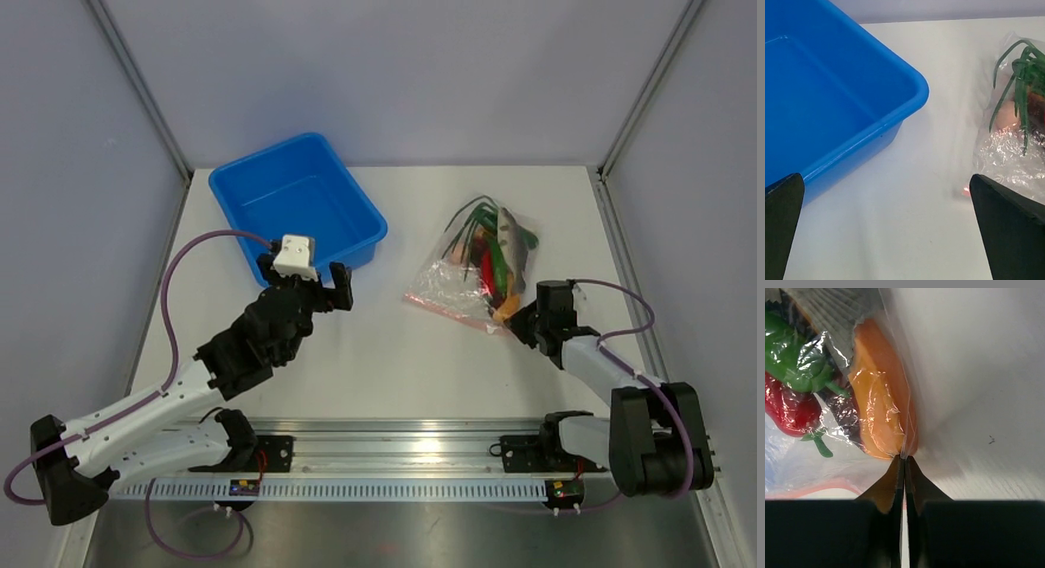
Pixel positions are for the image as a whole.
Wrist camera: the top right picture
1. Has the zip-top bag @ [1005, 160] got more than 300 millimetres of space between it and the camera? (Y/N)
Y
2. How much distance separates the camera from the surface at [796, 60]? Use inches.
21.3 inches
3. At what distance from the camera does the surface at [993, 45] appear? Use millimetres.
657 millimetres
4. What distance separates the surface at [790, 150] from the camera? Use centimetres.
43.7 centimetres
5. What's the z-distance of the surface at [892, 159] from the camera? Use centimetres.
45.9 centimetres
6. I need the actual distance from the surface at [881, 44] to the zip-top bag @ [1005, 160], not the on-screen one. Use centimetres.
27.3 centimetres
